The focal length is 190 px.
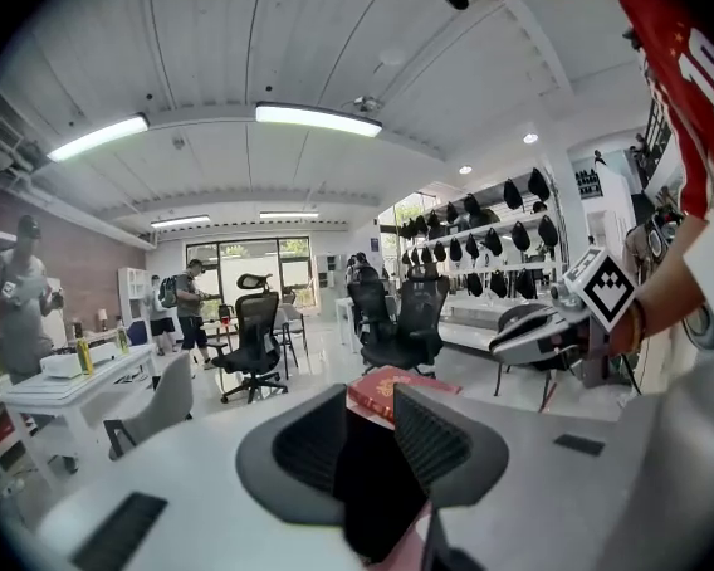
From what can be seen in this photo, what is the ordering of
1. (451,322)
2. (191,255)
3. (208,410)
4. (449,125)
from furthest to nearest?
(191,255), (451,322), (449,125), (208,410)

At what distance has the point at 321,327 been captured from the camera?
4339 millimetres

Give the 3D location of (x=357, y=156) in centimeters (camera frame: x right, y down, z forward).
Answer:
(-0.8, -191.7, 252.1)

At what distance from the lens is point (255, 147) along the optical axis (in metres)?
1.993

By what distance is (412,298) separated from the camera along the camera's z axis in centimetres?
166.7

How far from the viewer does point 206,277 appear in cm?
420.9

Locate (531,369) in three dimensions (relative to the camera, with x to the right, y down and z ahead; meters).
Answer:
(1.709, 0.818, 1.344)

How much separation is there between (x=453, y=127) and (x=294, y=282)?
456.5cm

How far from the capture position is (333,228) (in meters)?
5.036

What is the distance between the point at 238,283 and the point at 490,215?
249.6 centimetres

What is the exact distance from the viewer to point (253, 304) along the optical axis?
4.689 ft

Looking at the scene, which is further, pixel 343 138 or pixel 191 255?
pixel 191 255

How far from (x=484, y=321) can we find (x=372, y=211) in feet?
11.355

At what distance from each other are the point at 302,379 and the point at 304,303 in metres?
3.140

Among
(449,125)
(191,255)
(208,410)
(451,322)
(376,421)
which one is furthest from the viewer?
(191,255)

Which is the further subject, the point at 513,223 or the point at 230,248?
the point at 230,248

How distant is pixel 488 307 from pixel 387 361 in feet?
4.093

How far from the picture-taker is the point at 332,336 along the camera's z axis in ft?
11.743

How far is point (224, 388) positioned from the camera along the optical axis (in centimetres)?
173.2

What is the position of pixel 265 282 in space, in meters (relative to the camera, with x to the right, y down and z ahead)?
(-0.801, -0.031, 1.587)

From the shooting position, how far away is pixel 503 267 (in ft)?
4.942

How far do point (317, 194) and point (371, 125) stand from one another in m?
2.253

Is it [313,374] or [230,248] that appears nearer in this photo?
[313,374]
